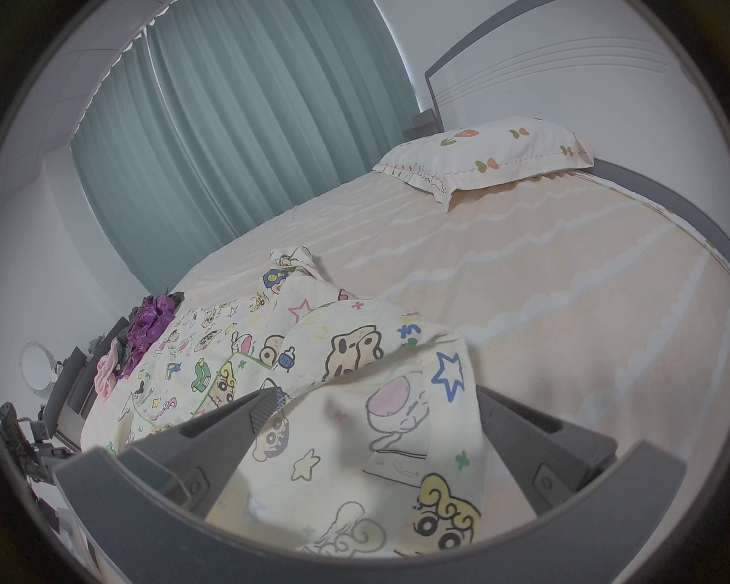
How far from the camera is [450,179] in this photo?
0.259 metres

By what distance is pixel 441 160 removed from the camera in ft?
0.927

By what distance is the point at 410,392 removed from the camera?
10.7 centimetres

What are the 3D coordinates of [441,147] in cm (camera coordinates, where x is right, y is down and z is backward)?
(14.1, -26.8, -29.9)

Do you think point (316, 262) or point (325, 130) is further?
point (325, 130)

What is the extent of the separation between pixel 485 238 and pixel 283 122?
147.7 centimetres

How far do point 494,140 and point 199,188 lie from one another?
1840mm

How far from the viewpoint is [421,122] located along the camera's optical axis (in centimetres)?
95.4

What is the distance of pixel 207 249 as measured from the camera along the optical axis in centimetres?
144.5

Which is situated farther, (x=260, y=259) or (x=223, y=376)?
(x=260, y=259)

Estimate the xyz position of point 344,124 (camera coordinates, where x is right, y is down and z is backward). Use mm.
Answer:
(-133, -1106, -1047)

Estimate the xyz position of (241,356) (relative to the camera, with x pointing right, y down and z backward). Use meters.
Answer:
(-0.104, 0.054, -0.144)

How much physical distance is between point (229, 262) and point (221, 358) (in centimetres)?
58.1

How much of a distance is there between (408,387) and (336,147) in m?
1.472

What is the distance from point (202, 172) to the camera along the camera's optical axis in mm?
1067

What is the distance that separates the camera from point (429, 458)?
0.076m

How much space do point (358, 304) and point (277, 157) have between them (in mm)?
1469

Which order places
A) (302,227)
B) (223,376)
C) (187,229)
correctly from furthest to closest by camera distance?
(187,229) > (302,227) > (223,376)

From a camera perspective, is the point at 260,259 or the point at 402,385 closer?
the point at 402,385

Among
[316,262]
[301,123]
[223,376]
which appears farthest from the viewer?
[301,123]

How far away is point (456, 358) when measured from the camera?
0.095m

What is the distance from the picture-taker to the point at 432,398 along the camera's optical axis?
0.311 feet

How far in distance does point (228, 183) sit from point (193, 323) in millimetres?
1381
